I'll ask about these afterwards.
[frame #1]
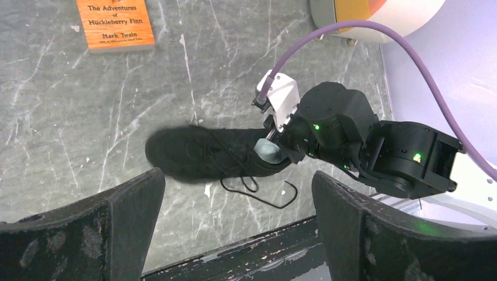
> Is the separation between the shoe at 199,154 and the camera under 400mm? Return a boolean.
False
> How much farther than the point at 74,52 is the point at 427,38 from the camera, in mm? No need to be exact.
285mm, approximately.
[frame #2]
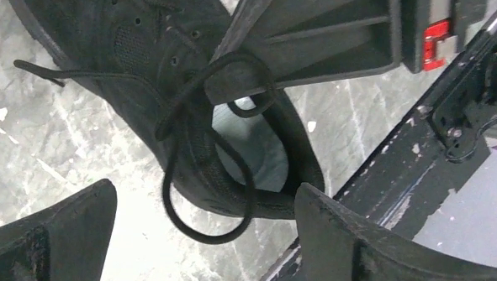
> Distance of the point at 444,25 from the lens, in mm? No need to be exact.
Estimated at 129mm.
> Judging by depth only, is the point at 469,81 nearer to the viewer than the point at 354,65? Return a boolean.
False
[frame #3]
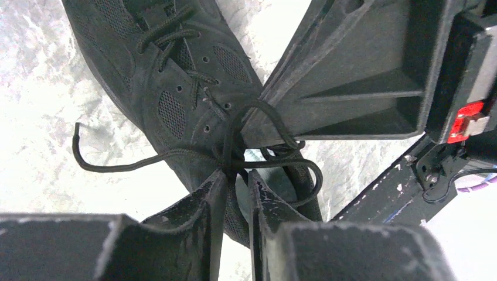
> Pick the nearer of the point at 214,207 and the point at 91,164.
The point at 214,207.
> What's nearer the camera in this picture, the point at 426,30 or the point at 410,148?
The point at 426,30 is the nearer one.
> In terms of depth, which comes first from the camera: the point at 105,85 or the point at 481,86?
The nearer one is the point at 481,86.
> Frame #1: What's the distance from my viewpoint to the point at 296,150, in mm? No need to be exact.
Close to 393mm.
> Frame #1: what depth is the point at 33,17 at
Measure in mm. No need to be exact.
It's roughly 399mm from the lens.
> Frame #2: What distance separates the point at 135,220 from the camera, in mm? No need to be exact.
That's 280mm.
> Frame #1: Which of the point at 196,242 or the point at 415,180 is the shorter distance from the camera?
The point at 415,180 is the nearer one.
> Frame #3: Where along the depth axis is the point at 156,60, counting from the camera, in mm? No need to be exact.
Depth: 144mm.
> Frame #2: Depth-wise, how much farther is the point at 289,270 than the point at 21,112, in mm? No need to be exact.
The point at 289,270 sits 125mm further back.
